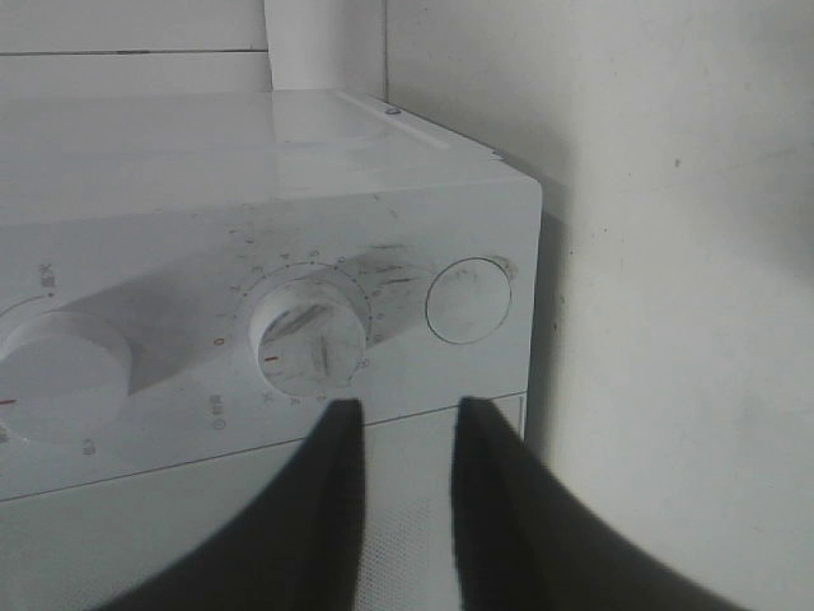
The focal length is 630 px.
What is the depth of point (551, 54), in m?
0.252
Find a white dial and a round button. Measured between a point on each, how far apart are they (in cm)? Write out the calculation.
White dial: pixel (307, 331), depth ≈ 20.6 cm
Round button: pixel (471, 293), depth ≈ 24.1 cm
Offset in the image plane ≈ 5.8 cm
Depth offset = 24.1 - 20.6 = 3.5 cm
Straight-line distance = √(offset in the image plane² + depth offset²) = √(5.8² + 3.5²) = 6.8 cm
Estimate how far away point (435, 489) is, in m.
0.273
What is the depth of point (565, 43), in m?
0.242
